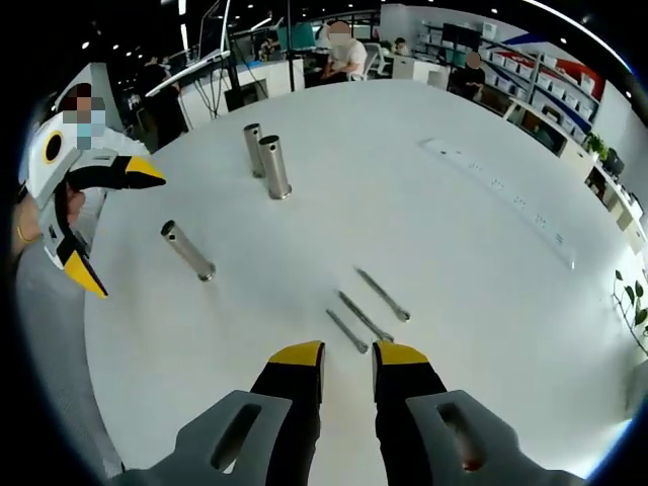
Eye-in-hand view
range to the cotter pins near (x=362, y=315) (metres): 0.144
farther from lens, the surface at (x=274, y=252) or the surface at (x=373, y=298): surface at (x=274, y=252)
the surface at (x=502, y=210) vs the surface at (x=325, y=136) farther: surface at (x=325, y=136)
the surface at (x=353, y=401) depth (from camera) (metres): 0.111
